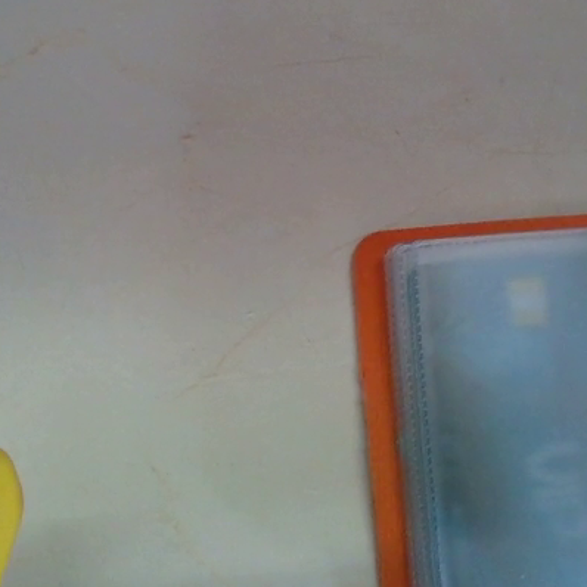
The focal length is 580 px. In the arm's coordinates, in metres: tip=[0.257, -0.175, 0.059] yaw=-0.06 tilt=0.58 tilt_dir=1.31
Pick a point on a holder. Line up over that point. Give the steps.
Holder: at (518, 412)
Where the gripper would land: (282, 431)
Offset right in the picture ≈ 0.057 m
Offset up in the picture ≈ 0.003 m
Picture right, in the arm's axes = (cos(yaw), sin(yaw)) = (cos(-0.06), sin(-0.06)) = (0.998, -0.060)
Picture up, in the arm's axes = (-sin(yaw), cos(yaw)) = (0.060, 0.998)
Move = offset right × picture right + offset up × picture up = 0.057 × (0.998, -0.060) + 0.003 × (0.060, 0.998) = (0.057, 0.000) m
Target = tip + move = (0.257, -0.175) + (0.057, 0.000) = (0.314, -0.175) m
Length of the move = √(0.057² + 0.000²) = 0.057 m
Lined up before the move (within 0.02 m)? 0.057 ≥ 0.02, so no
